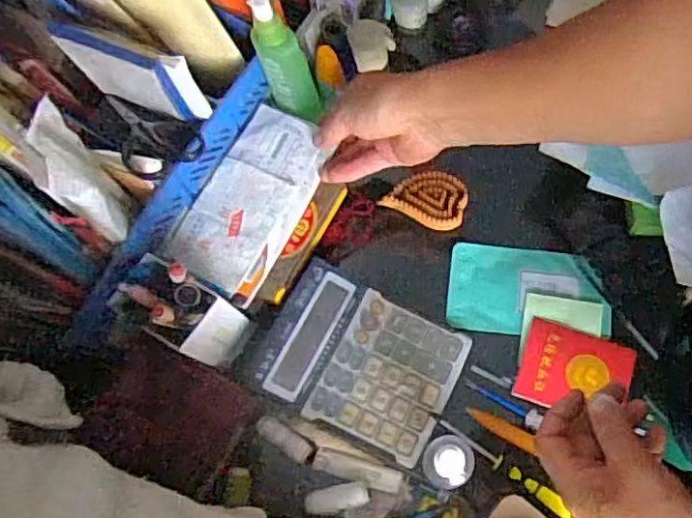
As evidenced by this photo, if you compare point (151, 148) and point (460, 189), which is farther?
point (460, 189)

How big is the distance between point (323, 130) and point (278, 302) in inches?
6.51

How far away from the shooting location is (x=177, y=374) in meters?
0.573

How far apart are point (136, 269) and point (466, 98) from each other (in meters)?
0.304

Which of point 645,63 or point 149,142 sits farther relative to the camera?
point 149,142

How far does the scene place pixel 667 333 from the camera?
0.561 metres

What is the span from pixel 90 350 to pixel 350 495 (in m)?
0.245

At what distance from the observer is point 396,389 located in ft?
1.912

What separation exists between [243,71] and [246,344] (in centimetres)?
25.6

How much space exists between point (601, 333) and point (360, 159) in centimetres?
28.7

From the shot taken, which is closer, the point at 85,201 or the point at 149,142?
the point at 85,201

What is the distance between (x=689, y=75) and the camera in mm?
324

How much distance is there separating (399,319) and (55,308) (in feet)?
0.917

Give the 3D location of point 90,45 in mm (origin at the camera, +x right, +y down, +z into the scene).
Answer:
(-192, -165, 523)

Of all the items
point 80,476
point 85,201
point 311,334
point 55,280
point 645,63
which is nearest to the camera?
point 645,63

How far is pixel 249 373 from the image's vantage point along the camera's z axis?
601 mm

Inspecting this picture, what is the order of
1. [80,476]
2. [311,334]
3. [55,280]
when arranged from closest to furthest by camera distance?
[80,476] → [55,280] → [311,334]

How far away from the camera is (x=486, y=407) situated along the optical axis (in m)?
0.575

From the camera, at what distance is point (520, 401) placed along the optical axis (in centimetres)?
57.4

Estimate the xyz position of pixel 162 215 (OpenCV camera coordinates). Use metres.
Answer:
(-0.155, -0.039, 0.583)

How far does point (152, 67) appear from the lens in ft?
1.676

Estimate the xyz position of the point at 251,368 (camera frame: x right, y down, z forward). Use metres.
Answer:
(-0.082, 0.101, 0.601)

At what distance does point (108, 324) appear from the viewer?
0.551 metres
